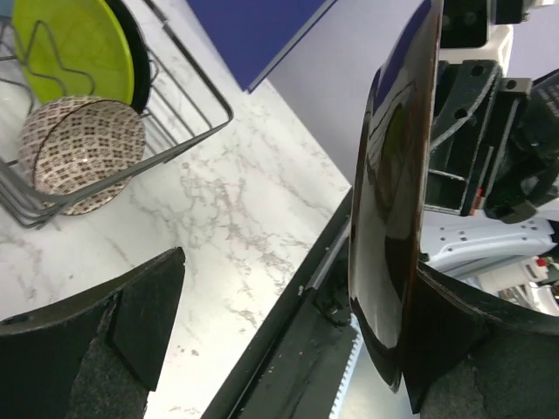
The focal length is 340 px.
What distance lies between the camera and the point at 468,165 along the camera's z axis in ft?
0.736

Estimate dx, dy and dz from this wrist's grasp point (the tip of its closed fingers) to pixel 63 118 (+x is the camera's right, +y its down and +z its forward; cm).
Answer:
(-16.6, -8.9, 10.8)

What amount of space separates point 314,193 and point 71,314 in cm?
60.4

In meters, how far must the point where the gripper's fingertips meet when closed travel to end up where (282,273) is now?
0.373

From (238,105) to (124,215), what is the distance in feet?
1.087

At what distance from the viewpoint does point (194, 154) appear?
502 millimetres

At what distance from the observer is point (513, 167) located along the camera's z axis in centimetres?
31.1

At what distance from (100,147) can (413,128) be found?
349 mm

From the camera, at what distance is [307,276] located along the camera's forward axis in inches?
21.93

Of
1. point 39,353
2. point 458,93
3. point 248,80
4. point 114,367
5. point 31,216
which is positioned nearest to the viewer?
point 39,353

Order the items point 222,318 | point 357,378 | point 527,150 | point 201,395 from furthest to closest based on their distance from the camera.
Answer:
point 357,378
point 222,318
point 201,395
point 527,150

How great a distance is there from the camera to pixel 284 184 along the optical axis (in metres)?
0.615

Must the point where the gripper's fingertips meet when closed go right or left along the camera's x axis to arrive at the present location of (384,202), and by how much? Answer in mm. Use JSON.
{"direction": "right", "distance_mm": 34}

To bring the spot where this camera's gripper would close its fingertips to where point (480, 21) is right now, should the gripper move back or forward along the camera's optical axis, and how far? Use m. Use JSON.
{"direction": "forward", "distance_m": 0.080}

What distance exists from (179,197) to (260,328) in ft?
0.662

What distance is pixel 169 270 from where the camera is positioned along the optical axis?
12.7 cm

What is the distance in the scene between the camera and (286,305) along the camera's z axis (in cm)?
49.9

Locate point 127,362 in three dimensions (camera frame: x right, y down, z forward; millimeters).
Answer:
(-44, 42, 94)

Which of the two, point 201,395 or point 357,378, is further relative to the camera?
point 357,378

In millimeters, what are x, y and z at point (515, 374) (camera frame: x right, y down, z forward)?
(41, 29, 61)

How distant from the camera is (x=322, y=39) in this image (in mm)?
716

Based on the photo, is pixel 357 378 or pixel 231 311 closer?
pixel 231 311

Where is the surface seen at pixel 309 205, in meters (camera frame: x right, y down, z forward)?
(0.047, -0.010, 0.640)

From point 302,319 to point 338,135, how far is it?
1.514 ft

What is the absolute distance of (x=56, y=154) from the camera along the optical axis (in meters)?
0.325

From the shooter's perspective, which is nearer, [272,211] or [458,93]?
[458,93]

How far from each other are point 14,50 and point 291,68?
52.0 centimetres
